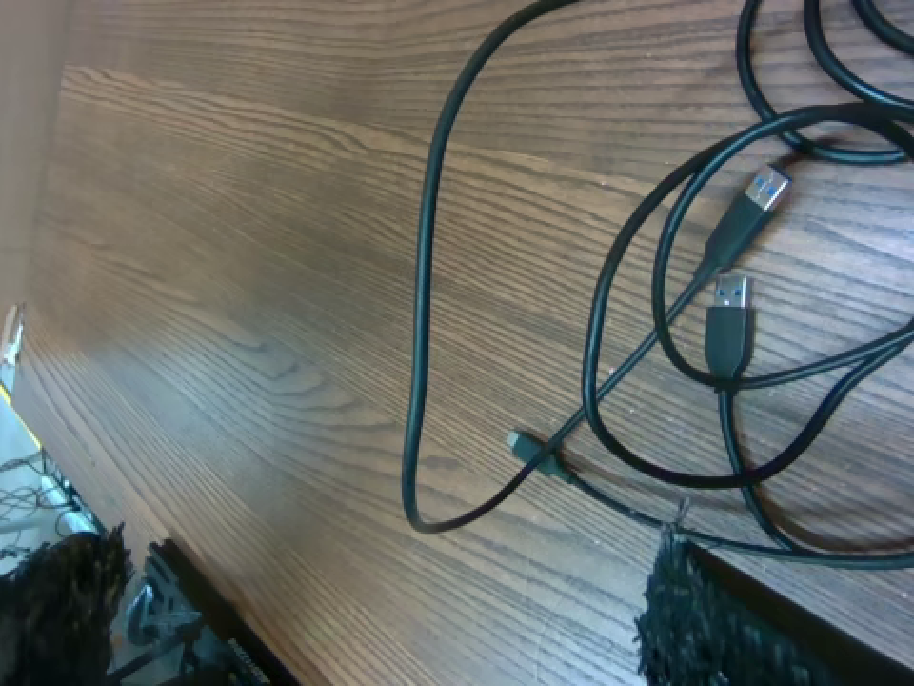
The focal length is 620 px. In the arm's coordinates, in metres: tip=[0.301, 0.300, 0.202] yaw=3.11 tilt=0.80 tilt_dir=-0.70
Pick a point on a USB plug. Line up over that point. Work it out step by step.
USB plug: pixel (728, 317)
Where the gripper would land: (709, 436)
Error right in the picture ≈ 0.009 m
Error up in the picture ≈ 0.049 m
Picture right, in the arm's axes = (cos(yaw), sin(yaw)) = (cos(3.11), sin(3.11)) = (-1.000, 0.032)
Picture up, in the arm's axes = (-sin(yaw), cos(yaw)) = (-0.032, -1.000)
Move = error right * picture right + error up * picture up = 0.009 * (-1.000, 0.032) + 0.049 * (-0.032, -1.000) = (-0.011, -0.049) m
New position = tip + move = (0.301, 0.300) + (-0.011, -0.049) = (0.290, 0.251) m
Length of the move = sqrt((-0.011)^2 + (-0.049)^2) = 0.050 m
Lined up already (within 0.02 m)? 0.050 >= 0.02, so no
